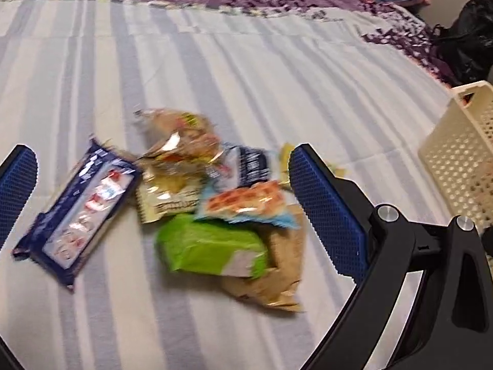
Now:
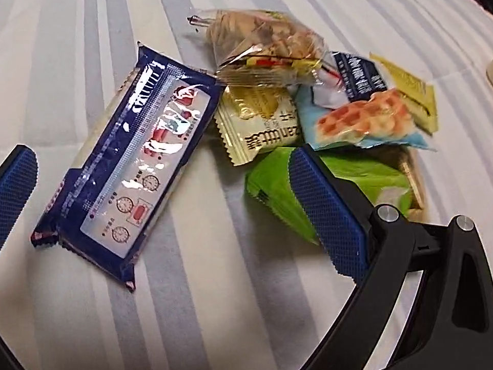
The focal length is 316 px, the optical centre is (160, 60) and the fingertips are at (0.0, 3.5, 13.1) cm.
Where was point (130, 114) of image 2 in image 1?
[79, 183]
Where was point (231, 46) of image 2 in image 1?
[157, 140]
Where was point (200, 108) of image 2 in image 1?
[124, 184]
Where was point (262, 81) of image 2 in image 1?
[170, 170]
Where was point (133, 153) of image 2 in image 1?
[78, 207]
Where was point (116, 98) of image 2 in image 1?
[72, 171]
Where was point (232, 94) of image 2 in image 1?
[151, 175]
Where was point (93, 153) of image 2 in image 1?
[54, 205]
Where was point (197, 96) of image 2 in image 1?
[123, 176]
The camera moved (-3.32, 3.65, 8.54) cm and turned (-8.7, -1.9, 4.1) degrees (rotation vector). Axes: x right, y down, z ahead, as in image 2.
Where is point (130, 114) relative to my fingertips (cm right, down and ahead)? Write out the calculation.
In image 1: (79, 183)
Lens distortion: too large to triangulate
Depth ≈ 14.6 cm
Right of the camera = (x - centre x) * depth / focal length = (130 - 160) * 14.6 / 316 = -1.4 cm
Down from the camera = (y - centre y) * depth / focal length = (114 - 60) * 14.6 / 316 = 2.5 cm
Offset = (right, down, depth) - fingertips = (-1.4, 2.5, 14.6) - (0.0, 3.5, 13.1) = (-1.4, -1.0, 1.5) cm
If I closed now, would that point be between the fingertips? no
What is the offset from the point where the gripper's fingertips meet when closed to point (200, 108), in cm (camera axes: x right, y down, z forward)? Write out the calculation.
In image 1: (124, 184)
Lens distortion: small
With the camera's turn undone = (124, 184) rotated by (8.7, 1.9, -4.1) degrees = (143, 133)
Disparity in x = 143 - 200 = -57 px
Pixels from centre = 143 - 160 = -17 px
Depth = (focal length * move right - pixels from centre * move ahead) / disparity = (316 * (-3.32) - (-17) * 8.54) / (-57) = (-1049.12 - (-145.18)) / (-57) = -903.94 / (-57) = 15.9 cm
Right of the camera = (x - centre x) * depth / focal length = (200 - 160) * 15.9 / 316 = 2.0 cm
Down from the camera = (y - centre y) * depth / focal length = (108 - 60) * 15.9 / 316 = 2.4 cm
Offset = (right, down, depth) - fingertips = (2.0, 2.4, 15.9) - (0.0, 3.5, 13.1) = (2.0, -1.1, 2.8) cm
If I closed now, would that point be between the fingertips? no
